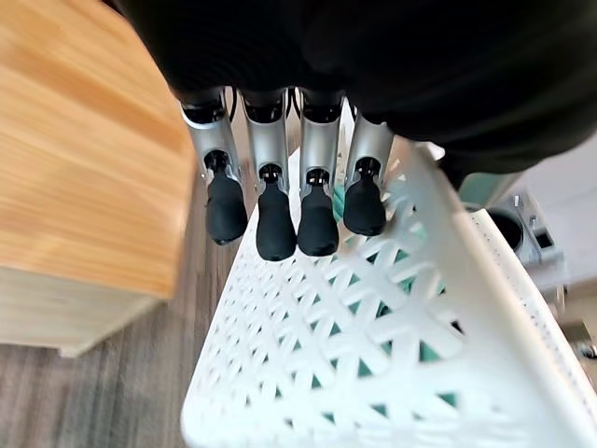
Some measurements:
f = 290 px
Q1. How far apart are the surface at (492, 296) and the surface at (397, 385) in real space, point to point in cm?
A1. About 4.2 cm, straight-line.

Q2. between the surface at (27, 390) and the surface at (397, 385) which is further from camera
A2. My answer is the surface at (27, 390).

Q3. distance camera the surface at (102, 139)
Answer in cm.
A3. 30.1 cm, roughly.

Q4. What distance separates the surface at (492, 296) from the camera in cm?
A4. Somewhere near 7.8 cm.

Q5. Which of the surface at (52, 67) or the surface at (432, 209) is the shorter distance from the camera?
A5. The surface at (432, 209), it seems.

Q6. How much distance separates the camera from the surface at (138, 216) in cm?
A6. 29.9 cm.

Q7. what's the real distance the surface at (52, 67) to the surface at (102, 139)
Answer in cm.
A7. Best guess: 8.5 cm.

